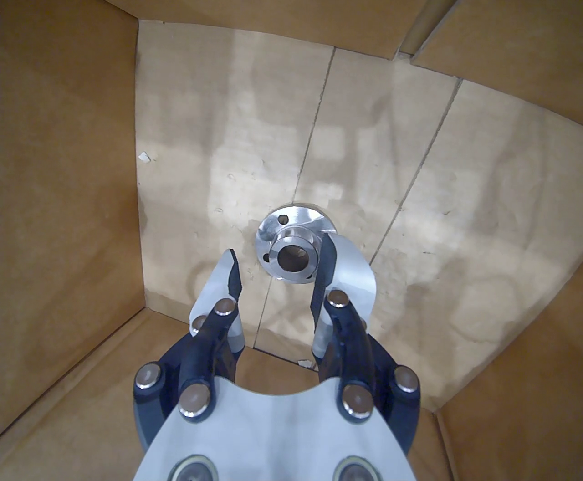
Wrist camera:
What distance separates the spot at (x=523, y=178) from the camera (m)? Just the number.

0.108

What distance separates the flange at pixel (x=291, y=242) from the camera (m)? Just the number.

0.139

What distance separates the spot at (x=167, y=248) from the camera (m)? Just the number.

0.178

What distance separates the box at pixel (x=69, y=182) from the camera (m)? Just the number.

0.111

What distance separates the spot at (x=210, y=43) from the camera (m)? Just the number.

0.114

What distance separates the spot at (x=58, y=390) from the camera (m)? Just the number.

0.134

